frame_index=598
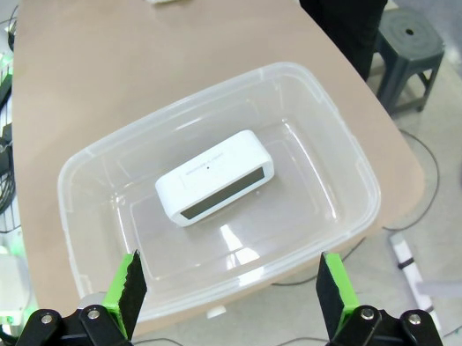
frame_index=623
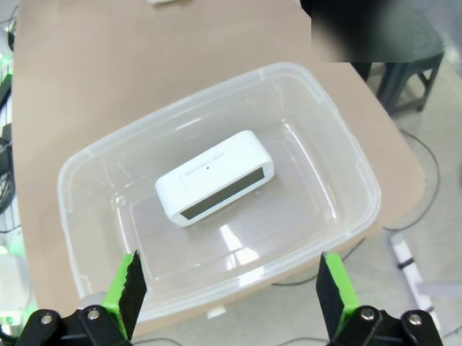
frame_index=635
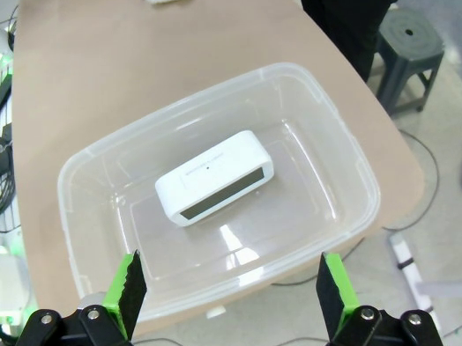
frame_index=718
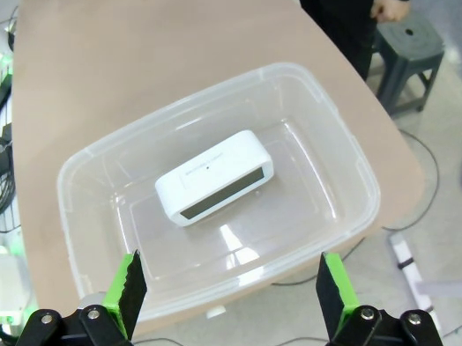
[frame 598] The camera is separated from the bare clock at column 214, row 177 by 35 centimeters.
